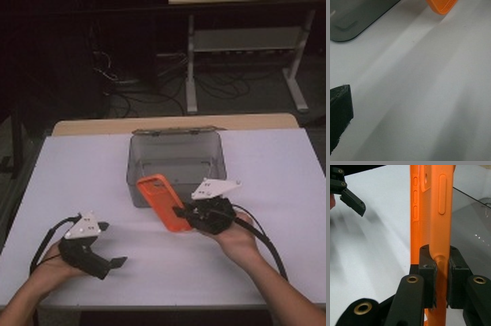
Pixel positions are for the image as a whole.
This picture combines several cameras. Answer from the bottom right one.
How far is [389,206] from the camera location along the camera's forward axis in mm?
300

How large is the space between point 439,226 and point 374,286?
0.14 metres

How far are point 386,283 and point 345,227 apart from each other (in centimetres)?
14.6

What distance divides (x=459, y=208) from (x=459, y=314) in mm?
192

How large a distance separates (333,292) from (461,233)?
7.65 inches

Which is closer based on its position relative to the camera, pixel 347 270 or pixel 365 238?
pixel 347 270

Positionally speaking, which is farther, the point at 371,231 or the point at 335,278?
the point at 371,231

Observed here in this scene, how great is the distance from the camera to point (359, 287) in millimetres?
187

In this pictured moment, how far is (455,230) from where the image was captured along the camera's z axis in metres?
0.23

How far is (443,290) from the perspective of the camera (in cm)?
8.0

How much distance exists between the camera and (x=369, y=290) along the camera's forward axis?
0.18 m

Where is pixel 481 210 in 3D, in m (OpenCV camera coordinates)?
(0.132, -0.065, 0.258)

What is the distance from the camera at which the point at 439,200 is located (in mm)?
72

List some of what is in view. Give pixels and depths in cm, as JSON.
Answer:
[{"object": "orange phone case", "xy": [432, 209], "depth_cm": 7.3}]

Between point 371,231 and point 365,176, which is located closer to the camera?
point 371,231

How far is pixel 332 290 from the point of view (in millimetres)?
189

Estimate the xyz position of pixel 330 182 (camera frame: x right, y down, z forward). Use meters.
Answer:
(-0.111, -0.089, 0.215)

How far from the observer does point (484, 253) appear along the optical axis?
0.635ft
